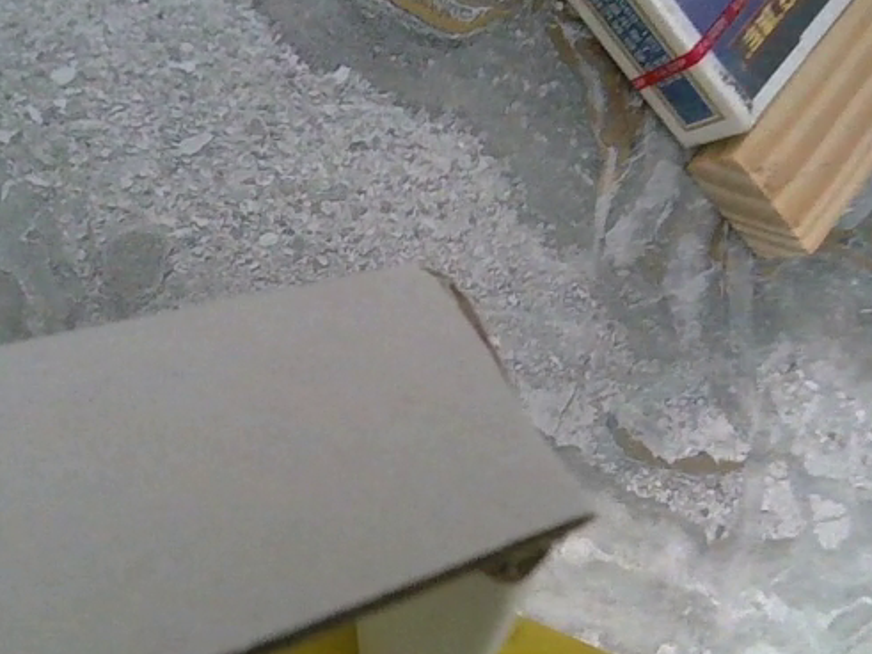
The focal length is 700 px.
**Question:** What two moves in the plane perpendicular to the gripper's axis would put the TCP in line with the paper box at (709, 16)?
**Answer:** Right 2.3 inches, up 2.9 inches.

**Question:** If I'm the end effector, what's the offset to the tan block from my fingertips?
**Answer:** Right 3.2 inches, up 1.8 inches, forward 2.8 inches.

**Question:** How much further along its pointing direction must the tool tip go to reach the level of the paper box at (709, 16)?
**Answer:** About 2.8 inches.

